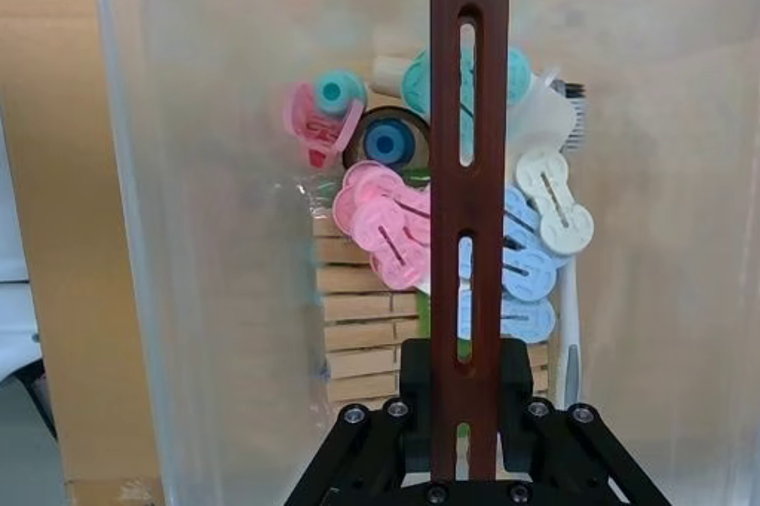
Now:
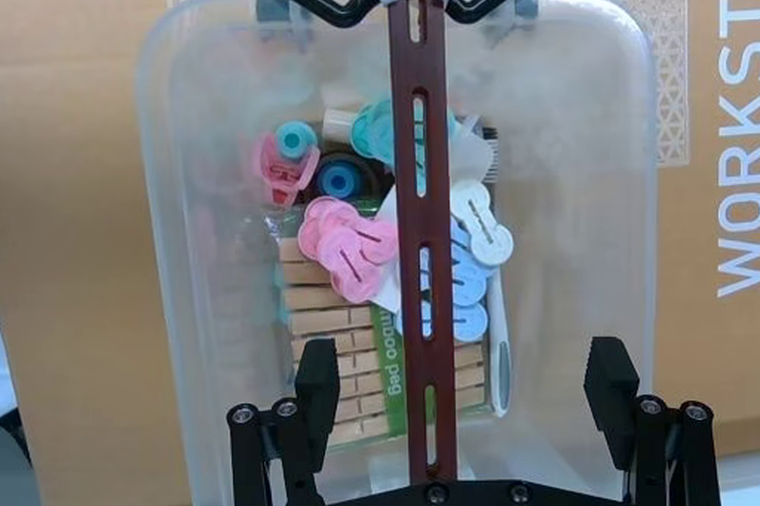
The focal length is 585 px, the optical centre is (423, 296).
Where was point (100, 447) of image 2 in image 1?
[122, 411]
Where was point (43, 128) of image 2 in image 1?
[86, 85]
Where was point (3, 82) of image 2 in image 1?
[48, 35]
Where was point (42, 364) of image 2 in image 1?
[70, 324]
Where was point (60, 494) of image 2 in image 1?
[80, 455]
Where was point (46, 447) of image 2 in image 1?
[69, 407]
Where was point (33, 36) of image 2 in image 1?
out of view
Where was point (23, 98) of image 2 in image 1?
[67, 53]
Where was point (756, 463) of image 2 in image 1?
out of view
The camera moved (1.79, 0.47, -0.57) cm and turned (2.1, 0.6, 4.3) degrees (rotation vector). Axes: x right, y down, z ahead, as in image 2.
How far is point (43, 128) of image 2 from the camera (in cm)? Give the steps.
In image 1: (86, 85)
Lens distortion: small
Corrected for the turn = (86, 85) rotated by (-2.1, -0.6, -4.3) degrees = (68, 133)
Parallax in x = 68 - 43 = 25 px
Pixels from centre = 68 - 423 = -355 px
Depth = (focal length * move right - pixels from centre * move ahead) / parallax = (585 * 1.79 - (-355) * (-0.57)) / 25 = (1047.15 - 202.35) / 25 = 844.8 / 25 = 33.8 cm
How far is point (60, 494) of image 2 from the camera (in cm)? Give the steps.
In image 1: (80, 455)
Lens distortion: small
Corrected for the turn = (80, 455) rotated by (-2.1, -0.6, -4.3) degrees = (82, 505)
Parallax in x = 82 - 60 = 22 px
Pixels from centre = 82 - 423 = -341 px
Depth = (focal length * move right - pixels from centre * move ahead) / parallax = (585 * 1.79 - (-341) * (-0.57)) / 22 = (1047.15 - 194.37) / 22 = 852.78 / 22 = 38.8 cm
